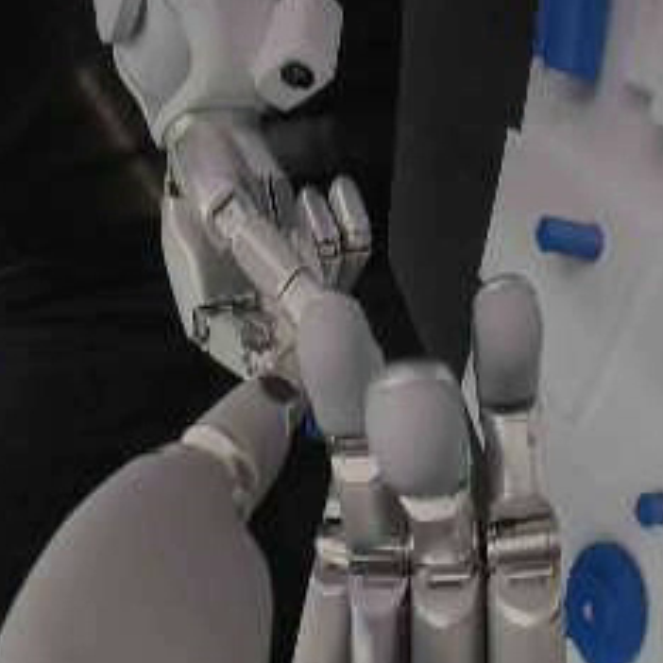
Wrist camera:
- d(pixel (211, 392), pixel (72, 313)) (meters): 0.721
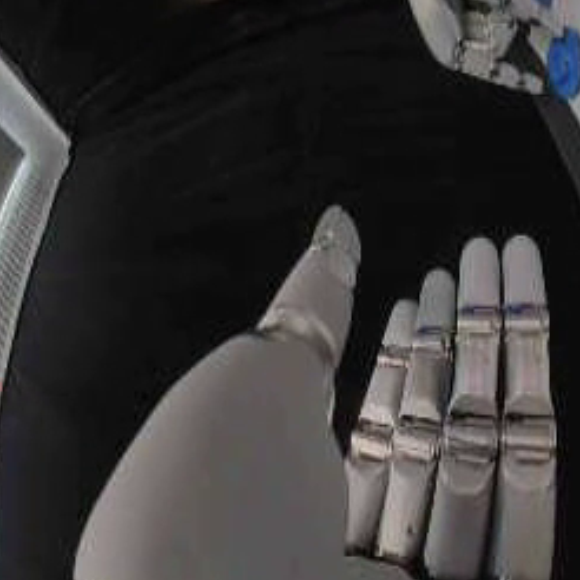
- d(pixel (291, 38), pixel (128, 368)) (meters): 1.150
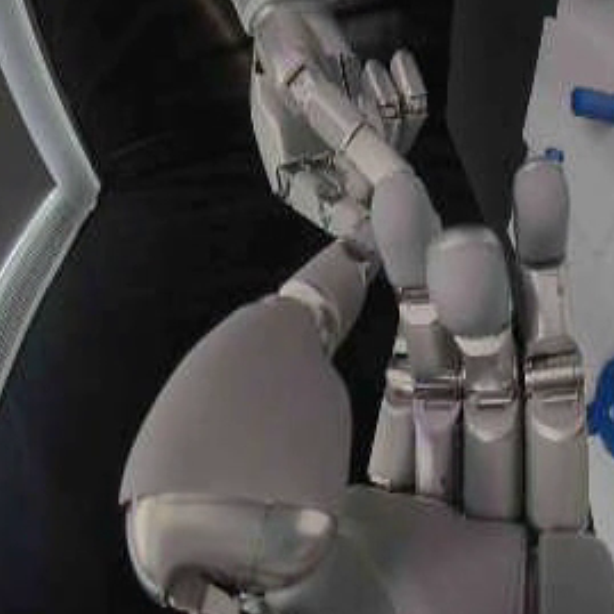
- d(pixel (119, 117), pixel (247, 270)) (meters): 0.999
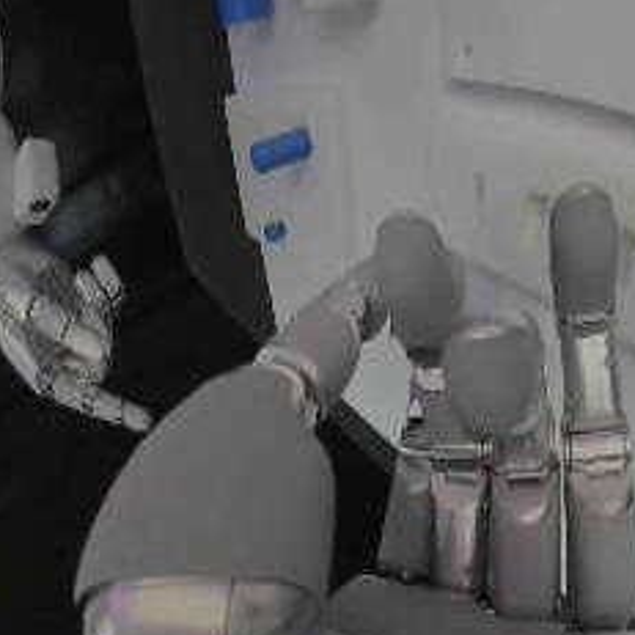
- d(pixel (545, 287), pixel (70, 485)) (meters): 1.072
